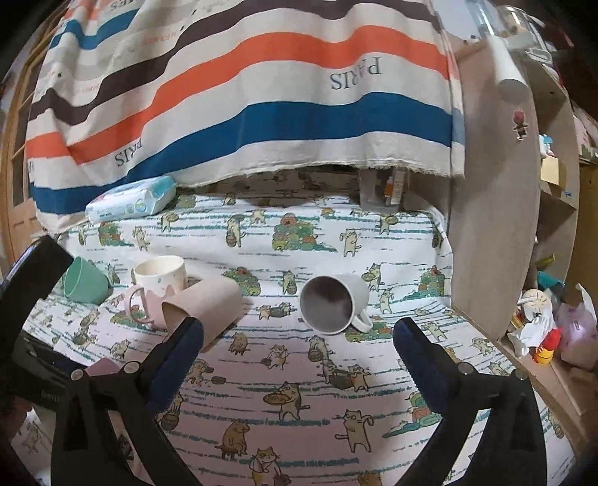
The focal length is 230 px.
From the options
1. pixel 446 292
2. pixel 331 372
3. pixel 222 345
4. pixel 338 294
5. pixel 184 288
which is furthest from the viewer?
pixel 446 292

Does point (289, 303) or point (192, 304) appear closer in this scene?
point (192, 304)

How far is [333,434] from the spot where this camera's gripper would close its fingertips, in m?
0.130

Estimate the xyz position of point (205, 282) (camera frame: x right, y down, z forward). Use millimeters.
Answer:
(-134, 43, 308)

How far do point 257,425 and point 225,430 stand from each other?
0.031 meters

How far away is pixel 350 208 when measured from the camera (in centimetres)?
39.7

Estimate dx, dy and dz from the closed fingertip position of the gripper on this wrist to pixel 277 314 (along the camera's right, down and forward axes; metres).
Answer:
(-0.034, 0.061, 0.222)

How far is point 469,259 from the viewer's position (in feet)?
1.063

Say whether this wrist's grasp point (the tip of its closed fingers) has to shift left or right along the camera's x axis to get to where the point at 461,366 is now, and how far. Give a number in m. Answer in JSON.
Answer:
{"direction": "right", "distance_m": 0.058}

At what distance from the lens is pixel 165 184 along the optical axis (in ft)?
1.312

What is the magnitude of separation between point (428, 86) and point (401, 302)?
1.305 ft

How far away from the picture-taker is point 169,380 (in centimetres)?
6.7

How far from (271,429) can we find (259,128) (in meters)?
0.372

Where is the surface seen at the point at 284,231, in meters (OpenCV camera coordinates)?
(-0.024, -0.034, 0.377)

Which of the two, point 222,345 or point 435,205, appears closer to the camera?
point 222,345

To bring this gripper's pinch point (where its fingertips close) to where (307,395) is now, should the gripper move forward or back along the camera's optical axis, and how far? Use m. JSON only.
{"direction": "forward", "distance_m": 0.073}

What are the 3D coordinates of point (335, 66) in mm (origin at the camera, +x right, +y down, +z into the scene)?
(64, -330, 307)

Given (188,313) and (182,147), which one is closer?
(188,313)

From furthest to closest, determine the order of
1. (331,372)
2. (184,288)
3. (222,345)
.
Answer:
1. (184,288)
2. (222,345)
3. (331,372)

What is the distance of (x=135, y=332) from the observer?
271 mm

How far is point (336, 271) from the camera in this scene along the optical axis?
15.95 inches

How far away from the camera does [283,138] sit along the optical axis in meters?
0.313

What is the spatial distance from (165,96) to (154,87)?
0.073 m

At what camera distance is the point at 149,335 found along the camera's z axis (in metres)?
0.269

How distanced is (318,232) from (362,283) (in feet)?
0.372

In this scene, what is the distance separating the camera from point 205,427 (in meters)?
0.153

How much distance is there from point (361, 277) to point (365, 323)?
0.111 meters
